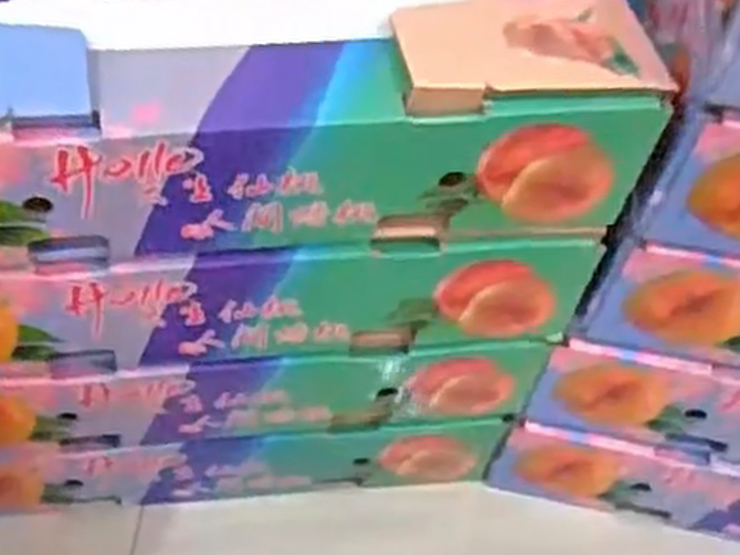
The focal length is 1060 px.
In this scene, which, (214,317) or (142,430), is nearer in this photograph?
(214,317)

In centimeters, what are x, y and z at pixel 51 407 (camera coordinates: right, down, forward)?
(-18.9, 7.7, 61.1)

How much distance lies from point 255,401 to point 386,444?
123 mm

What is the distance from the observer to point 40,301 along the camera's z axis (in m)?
0.53

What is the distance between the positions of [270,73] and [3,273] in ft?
0.54

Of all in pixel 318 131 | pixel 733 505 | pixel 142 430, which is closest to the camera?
pixel 318 131

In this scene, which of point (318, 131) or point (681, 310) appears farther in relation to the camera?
point (681, 310)

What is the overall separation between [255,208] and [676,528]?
447mm

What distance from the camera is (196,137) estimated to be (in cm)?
47.0

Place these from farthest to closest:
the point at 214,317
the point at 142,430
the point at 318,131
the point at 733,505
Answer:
the point at 733,505 → the point at 142,430 → the point at 214,317 → the point at 318,131

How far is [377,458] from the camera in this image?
734mm

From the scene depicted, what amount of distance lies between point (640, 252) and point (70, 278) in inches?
12.04

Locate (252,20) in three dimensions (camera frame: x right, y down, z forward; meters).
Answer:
(-0.058, -0.125, 0.514)

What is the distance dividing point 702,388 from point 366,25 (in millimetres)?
323

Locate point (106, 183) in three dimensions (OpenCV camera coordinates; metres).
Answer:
(-0.121, -0.043, 0.476)

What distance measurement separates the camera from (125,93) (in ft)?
1.56

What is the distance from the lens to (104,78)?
0.48 metres

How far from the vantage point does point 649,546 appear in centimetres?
77.3

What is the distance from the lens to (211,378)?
0.62m

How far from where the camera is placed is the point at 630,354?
0.66 m

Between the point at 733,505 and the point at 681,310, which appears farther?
the point at 733,505

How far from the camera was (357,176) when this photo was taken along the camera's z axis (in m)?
0.51

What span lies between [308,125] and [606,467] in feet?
1.33
